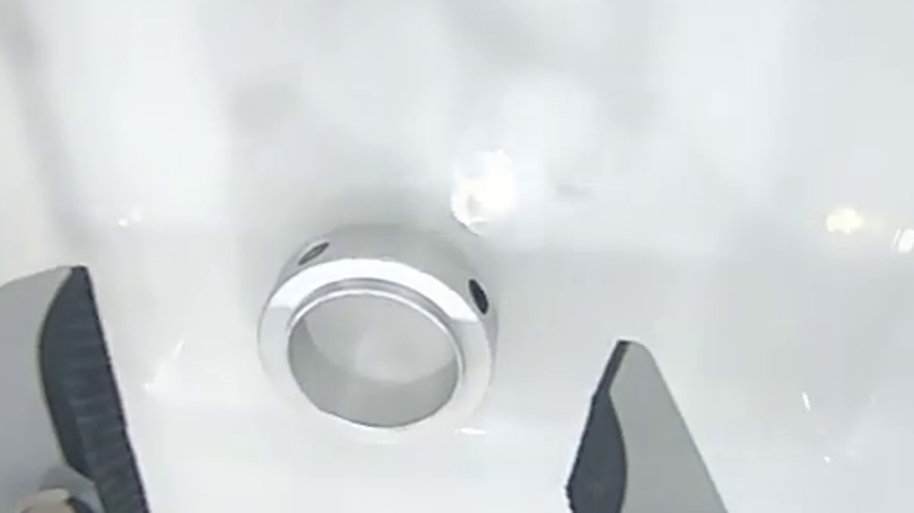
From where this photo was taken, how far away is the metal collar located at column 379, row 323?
7.0 in.

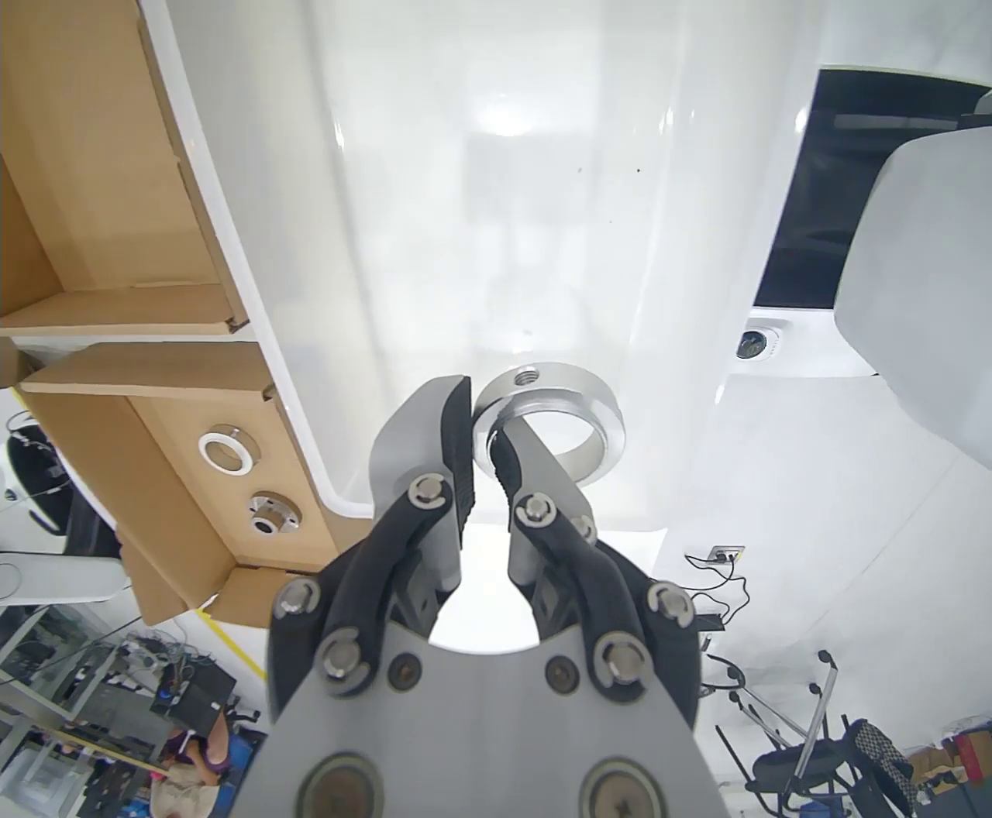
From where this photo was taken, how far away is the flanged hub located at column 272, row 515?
14.4 in.

